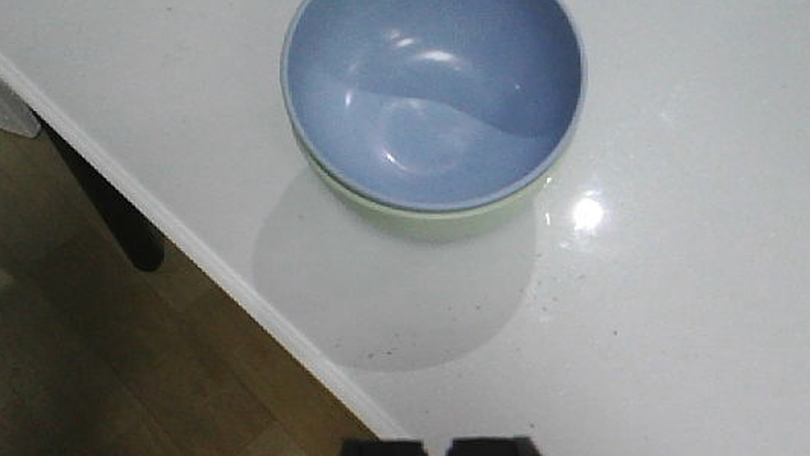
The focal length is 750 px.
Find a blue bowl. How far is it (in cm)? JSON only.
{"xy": [433, 67], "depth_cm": 38.7}
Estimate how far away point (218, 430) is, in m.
1.152
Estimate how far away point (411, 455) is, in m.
0.106
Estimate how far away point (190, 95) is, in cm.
41.8
